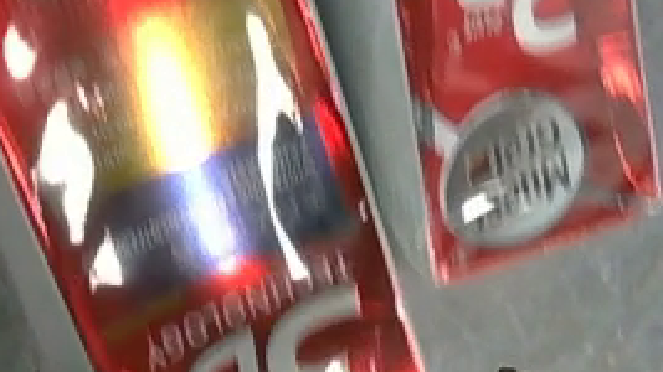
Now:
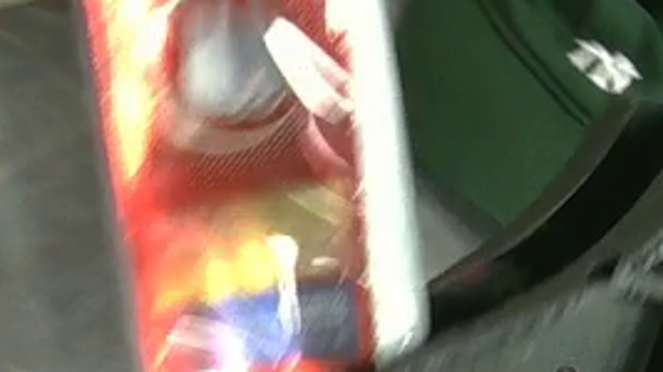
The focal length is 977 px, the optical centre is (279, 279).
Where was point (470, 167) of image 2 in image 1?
out of view
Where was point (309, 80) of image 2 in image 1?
out of view
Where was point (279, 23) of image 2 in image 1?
out of view
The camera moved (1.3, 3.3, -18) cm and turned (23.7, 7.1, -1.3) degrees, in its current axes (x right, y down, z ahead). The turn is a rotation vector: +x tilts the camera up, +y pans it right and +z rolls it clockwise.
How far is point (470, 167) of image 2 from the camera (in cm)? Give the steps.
Same point in image 1: out of view, so can't triangulate
Depth by eye ~ 45.0 cm
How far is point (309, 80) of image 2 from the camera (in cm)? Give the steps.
Same point in image 1: out of view, so can't triangulate
Depth by eye ~ 20.7 cm
